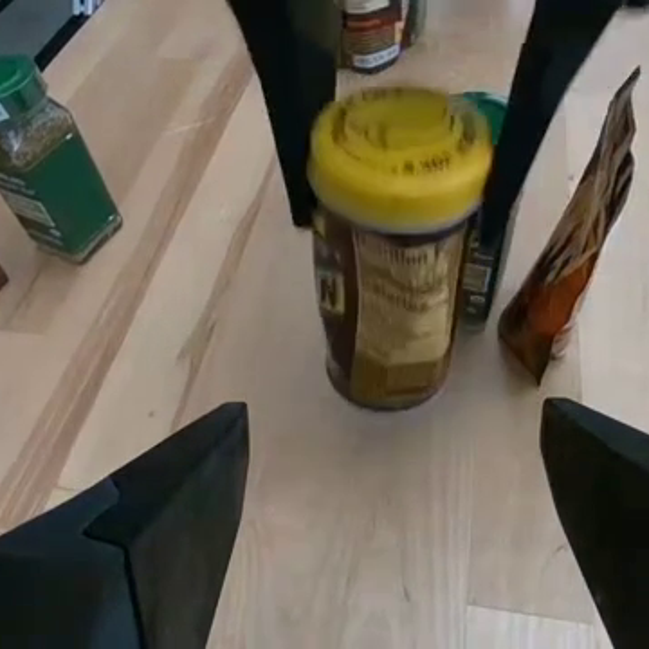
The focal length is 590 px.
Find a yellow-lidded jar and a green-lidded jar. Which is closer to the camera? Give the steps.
Yellow-lidded jar: at (402, 150), depth: about 14.6 cm
Green-lidded jar: at (22, 136), depth: about 28.4 cm
Depths: 14.6 < 28.4
Answer: yellow-lidded jar
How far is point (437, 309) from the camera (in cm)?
17.1
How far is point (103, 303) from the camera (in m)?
0.327
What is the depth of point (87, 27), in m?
0.523
